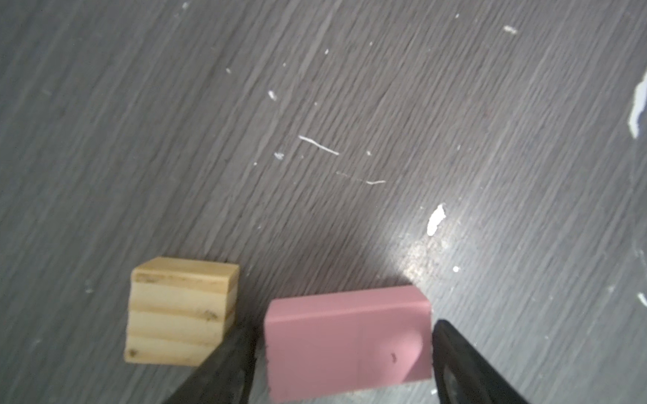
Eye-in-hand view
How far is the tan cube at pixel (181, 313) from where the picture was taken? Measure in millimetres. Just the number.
84
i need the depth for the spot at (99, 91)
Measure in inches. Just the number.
3.6
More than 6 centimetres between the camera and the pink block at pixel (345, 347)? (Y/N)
Y
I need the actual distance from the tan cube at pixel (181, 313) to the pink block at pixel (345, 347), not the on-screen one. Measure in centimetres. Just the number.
5.5
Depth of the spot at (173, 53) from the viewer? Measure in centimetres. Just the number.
9.2
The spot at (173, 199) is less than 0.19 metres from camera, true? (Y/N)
Y
